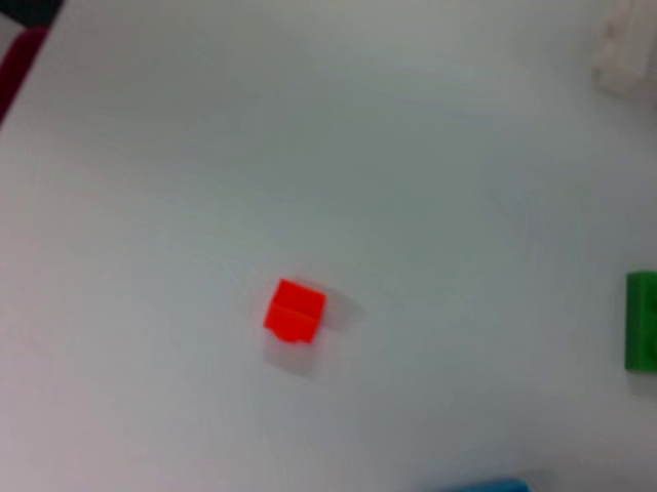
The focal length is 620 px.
Question: Give me the depth of point column 199, row 92.
Answer: 20.4 centimetres

Question: Give me the depth of point column 634, row 280.
Answer: 20.1 centimetres

Question: Give me the depth of point column 114, row 420.
Answer: 18.6 centimetres

Question: Give me the depth of point column 72, row 431.
Answer: 18.5 centimetres

Question: Give me the depth of point column 241, row 208.
Answer: 19.9 centimetres

Question: Give me the depth of point column 291, row 450.
Answer: 18.9 centimetres

Question: What depth would a depth sensor at the camera report for point column 595, row 313?
Answer: 20.3 centimetres

